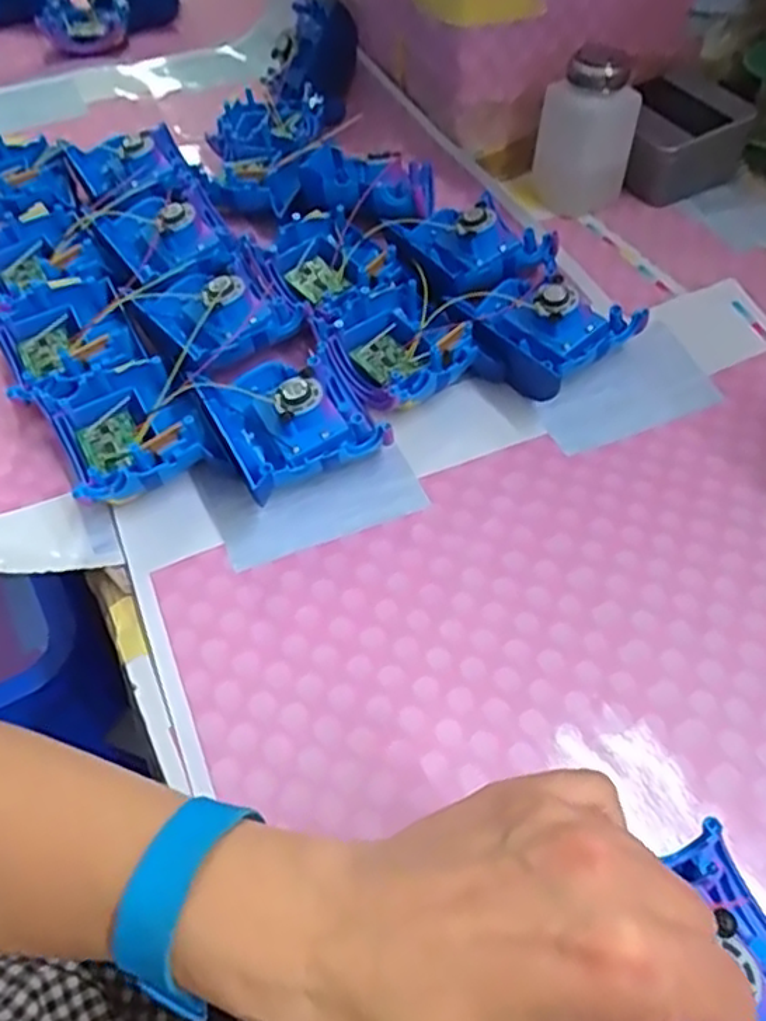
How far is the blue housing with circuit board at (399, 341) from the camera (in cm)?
45.6
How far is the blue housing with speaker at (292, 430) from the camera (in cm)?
42.4
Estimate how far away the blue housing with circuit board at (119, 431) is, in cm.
42.2
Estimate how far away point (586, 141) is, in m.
0.529
